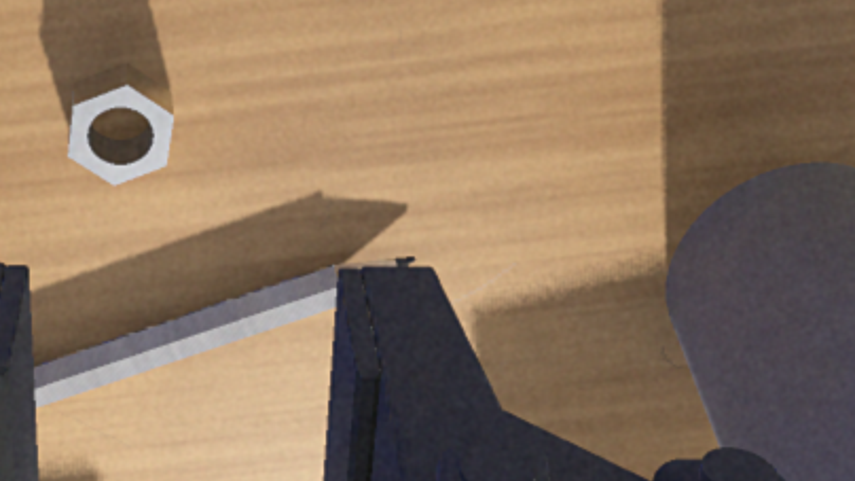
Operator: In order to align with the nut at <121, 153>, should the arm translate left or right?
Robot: Left
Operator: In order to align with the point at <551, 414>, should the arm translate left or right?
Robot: Right
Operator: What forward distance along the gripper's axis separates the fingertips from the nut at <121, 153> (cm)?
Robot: 11.1cm
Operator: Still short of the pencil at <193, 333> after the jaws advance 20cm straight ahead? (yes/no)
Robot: No
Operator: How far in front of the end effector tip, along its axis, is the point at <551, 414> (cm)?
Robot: 12.4cm
